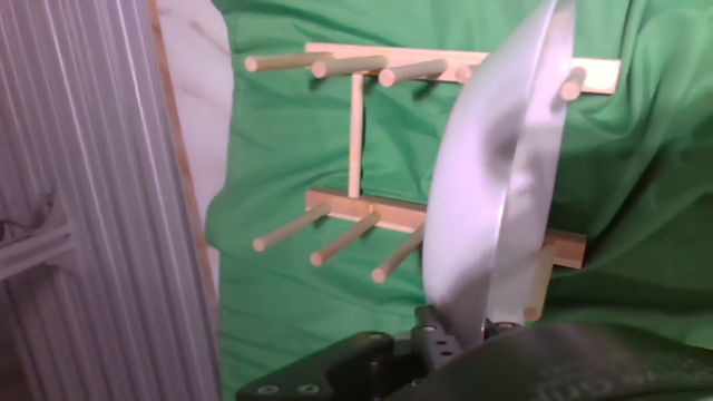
measured distance the surface at <577, 240> to the surface at <214, 117>	0.315 metres
measured distance the surface at <223, 96> to the surface at <352, 56>	0.134 metres
measured distance the surface at <372, 295> to the surface at <71, 165>	0.359 metres
the surface at <71, 165> or the surface at <352, 56> in front	the surface at <352, 56>
distance from camera to the surface at <577, 240>	0.328 metres
the surface at <372, 295> z-depth	0.435 metres
estimated depth of the surface at <412, 230>	0.387 metres
the surface at <223, 96> depth estimate	0.440 metres
